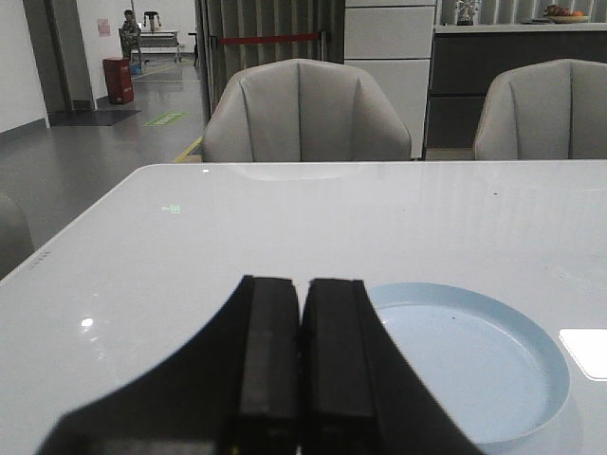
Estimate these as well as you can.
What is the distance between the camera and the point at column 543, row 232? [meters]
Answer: 0.598m
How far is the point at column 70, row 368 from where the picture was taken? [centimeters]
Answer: 38.0cm
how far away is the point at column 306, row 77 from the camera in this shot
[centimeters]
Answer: 118.8cm
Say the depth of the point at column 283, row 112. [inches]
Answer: 46.5in
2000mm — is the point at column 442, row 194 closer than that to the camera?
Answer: yes
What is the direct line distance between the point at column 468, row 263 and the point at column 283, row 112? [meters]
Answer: 0.758m
